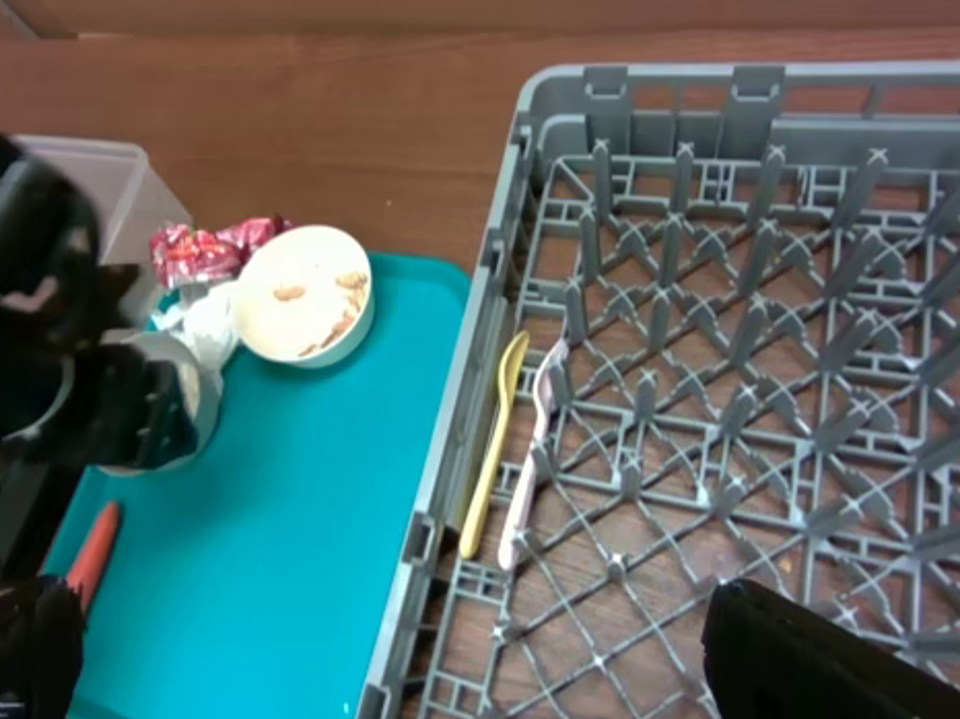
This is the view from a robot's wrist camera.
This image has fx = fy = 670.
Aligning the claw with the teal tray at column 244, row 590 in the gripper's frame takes 113 mm left and 287 mm down.
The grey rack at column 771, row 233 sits 391 mm from the gripper's fingertips.
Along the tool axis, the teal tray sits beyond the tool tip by 312 mm.
